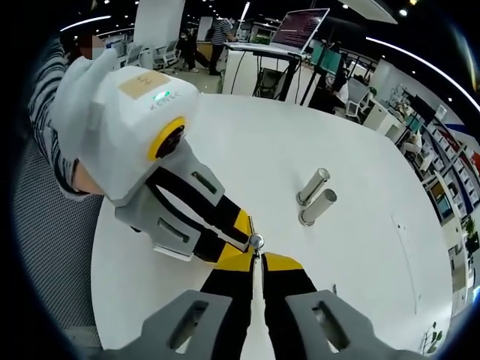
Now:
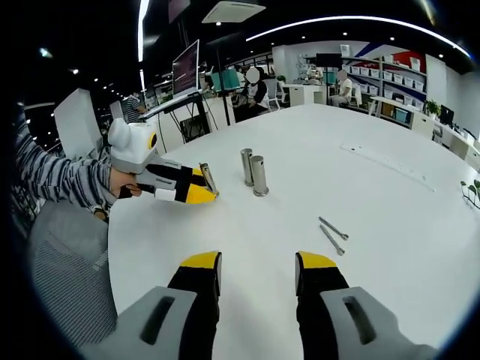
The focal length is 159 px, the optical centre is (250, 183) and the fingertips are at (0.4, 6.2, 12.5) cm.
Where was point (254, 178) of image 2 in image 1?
[310, 203]
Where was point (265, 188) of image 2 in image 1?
[312, 220]
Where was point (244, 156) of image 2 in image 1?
[318, 176]
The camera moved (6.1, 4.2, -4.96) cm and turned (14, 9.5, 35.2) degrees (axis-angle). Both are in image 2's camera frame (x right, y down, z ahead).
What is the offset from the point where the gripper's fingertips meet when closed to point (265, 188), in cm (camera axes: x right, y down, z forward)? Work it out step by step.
In image 1: (312, 220)
Lens distortion: too large to triangulate
Depth ≈ 26.0 cm
Right of the camera = (x − centre x) × depth ÷ focal length = (265 − 250) × 26.0 ÷ 159 = 2.5 cm
Down from the camera = (y − centre y) × depth ÷ focal length = (188 − 183) × 26.0 ÷ 159 = 0.8 cm
Offset = (right, down, depth) − fingertips = (2.5, 0.8, 26.0) − (0.4, 6.2, 12.5) = (2.1, -5.4, 13.5) cm
Between the fingers? no
